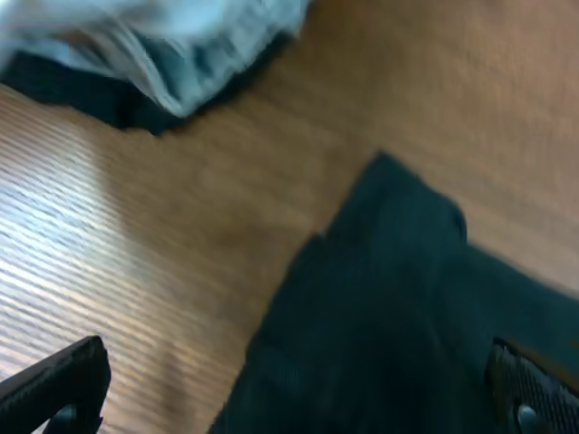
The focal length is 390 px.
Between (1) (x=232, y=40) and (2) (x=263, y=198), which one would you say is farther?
(2) (x=263, y=198)

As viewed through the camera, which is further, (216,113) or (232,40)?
(216,113)

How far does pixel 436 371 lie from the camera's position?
159mm

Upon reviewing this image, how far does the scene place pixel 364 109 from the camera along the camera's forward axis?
0.17 metres

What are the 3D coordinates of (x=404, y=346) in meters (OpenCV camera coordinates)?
(0.047, 0.053, 0.158)

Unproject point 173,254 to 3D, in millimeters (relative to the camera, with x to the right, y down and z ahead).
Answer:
(-42, 14, 144)

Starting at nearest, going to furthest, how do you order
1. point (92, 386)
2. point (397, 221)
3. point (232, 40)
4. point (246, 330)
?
1. point (92, 386)
2. point (232, 40)
3. point (246, 330)
4. point (397, 221)

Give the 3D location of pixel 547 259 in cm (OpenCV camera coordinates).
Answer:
(12.3, 2.0, 18.2)

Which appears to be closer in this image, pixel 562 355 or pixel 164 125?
pixel 164 125

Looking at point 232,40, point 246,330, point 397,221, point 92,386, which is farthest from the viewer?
point 397,221

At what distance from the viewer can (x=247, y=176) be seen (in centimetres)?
15.5

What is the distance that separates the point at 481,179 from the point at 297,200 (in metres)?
0.09

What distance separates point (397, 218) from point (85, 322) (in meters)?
0.12

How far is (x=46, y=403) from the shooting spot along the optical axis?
2.93 inches

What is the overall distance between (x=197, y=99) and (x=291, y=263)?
0.227ft

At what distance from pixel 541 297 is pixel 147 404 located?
0.17 meters

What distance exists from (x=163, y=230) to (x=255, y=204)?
1.40 inches

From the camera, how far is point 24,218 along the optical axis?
135 millimetres

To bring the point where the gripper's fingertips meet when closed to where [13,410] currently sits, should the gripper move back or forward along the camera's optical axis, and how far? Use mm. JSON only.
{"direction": "back", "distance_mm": 29}

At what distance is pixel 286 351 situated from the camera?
147 mm

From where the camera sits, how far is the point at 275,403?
14.3 centimetres

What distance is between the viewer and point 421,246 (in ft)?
0.55

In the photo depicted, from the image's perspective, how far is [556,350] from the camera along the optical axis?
17.4 centimetres

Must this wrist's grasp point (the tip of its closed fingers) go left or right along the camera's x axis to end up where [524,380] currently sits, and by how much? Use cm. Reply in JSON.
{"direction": "right", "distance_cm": 4.7}

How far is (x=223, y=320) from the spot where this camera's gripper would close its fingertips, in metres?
0.06

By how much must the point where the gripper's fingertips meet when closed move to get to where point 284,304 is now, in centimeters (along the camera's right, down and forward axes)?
(-0.4, -0.1, 5.5)

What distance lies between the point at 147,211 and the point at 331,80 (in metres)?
0.10
